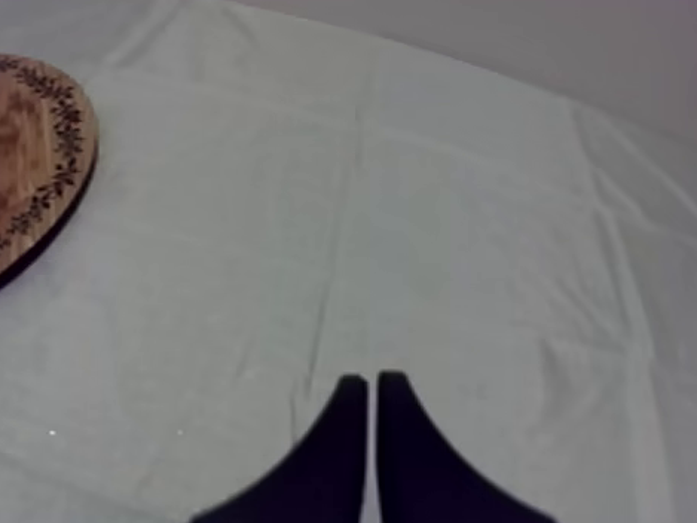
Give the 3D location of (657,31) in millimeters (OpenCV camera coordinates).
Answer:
(330, -251, 524)

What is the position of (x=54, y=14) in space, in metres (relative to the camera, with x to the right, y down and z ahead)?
(-0.327, -0.267, 0.532)

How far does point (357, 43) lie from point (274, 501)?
57.9cm

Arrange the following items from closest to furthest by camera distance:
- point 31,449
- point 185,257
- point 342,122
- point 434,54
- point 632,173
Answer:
point 31,449 → point 185,257 → point 342,122 → point 632,173 → point 434,54

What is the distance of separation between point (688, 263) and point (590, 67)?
0.256 m

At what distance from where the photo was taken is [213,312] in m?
0.321

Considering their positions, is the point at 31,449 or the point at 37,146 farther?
the point at 37,146

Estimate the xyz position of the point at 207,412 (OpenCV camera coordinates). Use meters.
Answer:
(-0.071, 0.075, 0.276)

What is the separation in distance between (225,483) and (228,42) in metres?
0.433

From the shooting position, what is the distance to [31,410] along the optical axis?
255 millimetres

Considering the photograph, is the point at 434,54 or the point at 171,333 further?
the point at 434,54

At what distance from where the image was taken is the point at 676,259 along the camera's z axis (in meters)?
0.443

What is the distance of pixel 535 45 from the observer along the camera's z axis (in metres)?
0.571

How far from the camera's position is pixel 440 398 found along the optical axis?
1.010 ft

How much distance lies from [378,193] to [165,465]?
24.6cm

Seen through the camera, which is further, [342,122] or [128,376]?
[342,122]

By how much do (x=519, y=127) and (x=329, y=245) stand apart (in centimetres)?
26.5

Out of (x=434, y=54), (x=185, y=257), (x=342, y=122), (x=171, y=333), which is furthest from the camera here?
(x=434, y=54)

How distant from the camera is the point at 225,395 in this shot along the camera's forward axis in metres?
0.285

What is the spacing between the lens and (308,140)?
1.475 feet

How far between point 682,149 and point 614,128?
0.101 m

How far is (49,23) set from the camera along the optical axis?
0.518 metres

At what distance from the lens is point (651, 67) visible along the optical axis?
552mm
